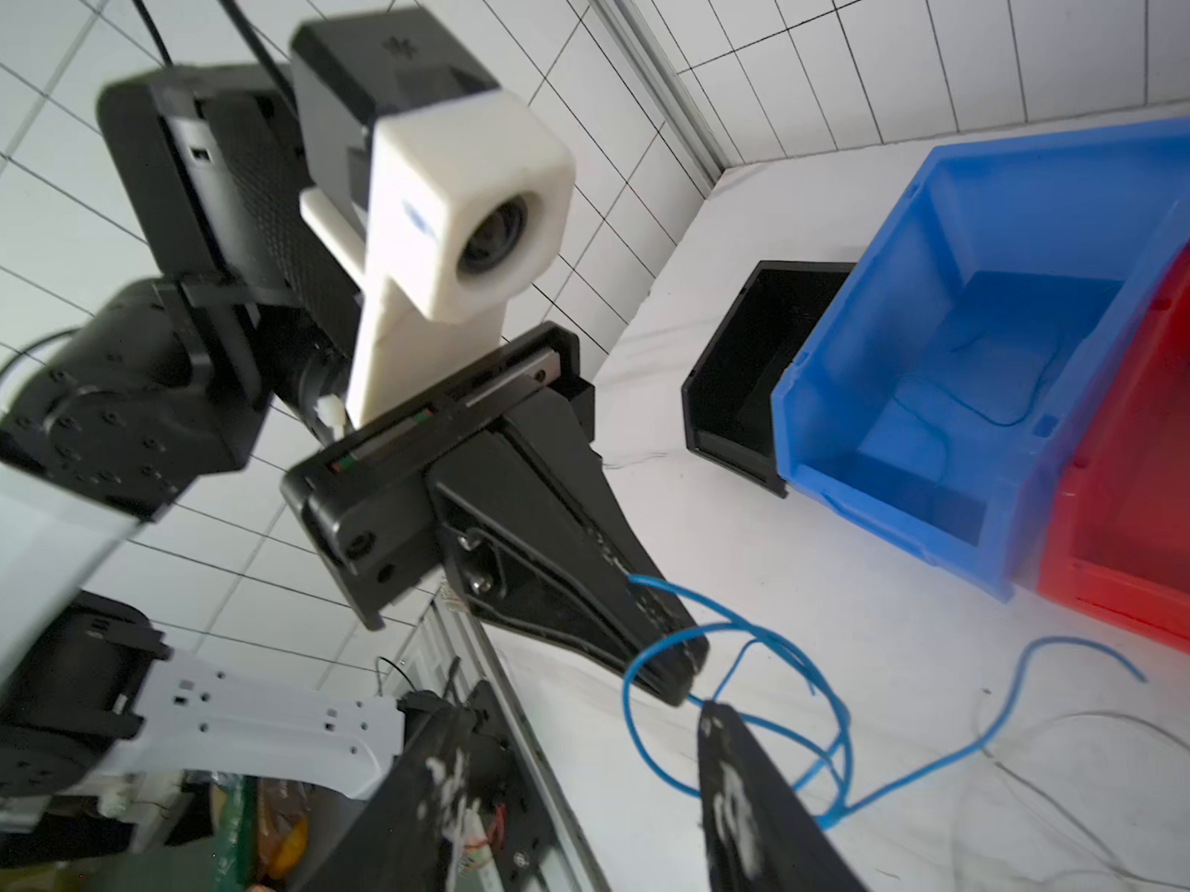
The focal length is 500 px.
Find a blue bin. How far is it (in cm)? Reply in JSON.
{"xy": [936, 398], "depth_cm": 38.8}
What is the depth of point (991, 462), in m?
0.344
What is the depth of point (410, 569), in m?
0.150
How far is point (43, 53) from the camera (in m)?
0.440
